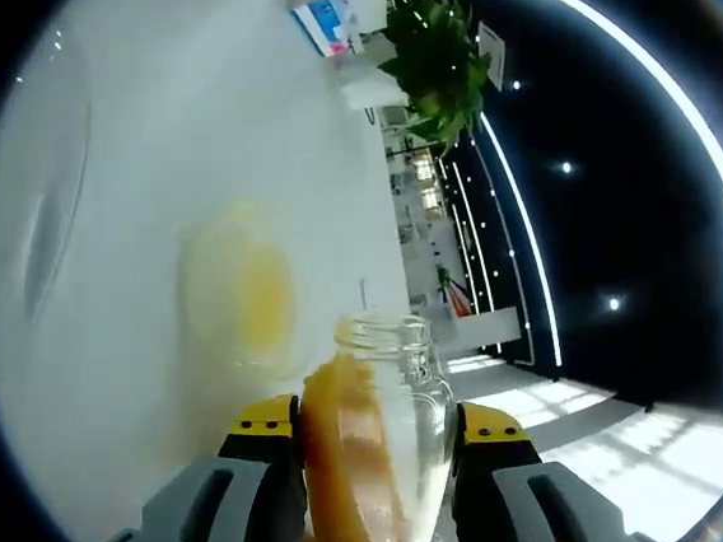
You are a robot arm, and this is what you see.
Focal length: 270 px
Question: what's the real distance the Petri dish at (243, 290) to the spot at (208, 286)
Round it.
Answer: 3 cm

Question: distance from camera to the Petri dish at (243, 290)? Round it.
Answer: 13 cm

Question: Work out whether the spot at (419, 260) or the spot at (460, 82) is the more distant one.
Answer: The spot at (419, 260)

